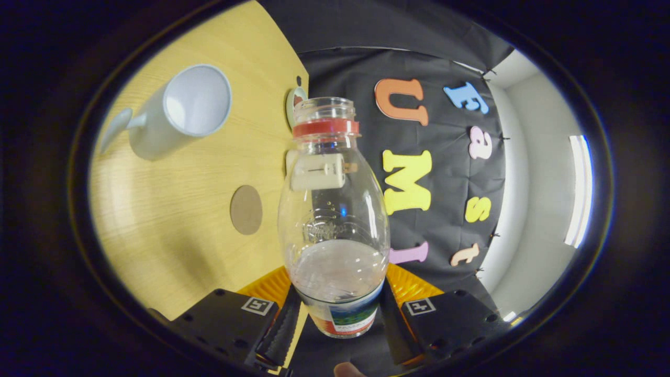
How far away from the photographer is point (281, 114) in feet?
1.516

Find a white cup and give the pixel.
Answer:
(181, 109)

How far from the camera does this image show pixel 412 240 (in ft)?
2.870

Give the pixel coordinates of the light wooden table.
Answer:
(173,225)

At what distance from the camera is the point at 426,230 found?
0.882m

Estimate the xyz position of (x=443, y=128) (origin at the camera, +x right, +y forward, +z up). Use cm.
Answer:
(59.9, 79.8, 44.6)

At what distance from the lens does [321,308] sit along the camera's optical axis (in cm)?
9.0

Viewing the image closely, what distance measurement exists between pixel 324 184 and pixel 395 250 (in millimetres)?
924

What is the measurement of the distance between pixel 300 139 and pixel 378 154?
763mm

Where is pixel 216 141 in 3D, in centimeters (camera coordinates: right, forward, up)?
(-21.0, 22.3, 10.5)

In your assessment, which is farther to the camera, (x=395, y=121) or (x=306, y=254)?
(x=395, y=121)

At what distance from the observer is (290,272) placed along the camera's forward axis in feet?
0.297

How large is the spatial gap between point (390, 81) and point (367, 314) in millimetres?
1071

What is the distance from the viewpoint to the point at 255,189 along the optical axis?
336mm

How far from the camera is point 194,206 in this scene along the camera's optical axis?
17.8 cm

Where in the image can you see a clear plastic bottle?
[333, 220]

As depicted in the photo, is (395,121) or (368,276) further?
(395,121)

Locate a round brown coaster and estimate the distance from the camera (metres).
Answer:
(246, 209), 0.300 metres

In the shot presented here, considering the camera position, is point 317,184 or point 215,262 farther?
point 215,262

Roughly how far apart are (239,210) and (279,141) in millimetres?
273

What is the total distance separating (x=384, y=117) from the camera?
76.5 cm
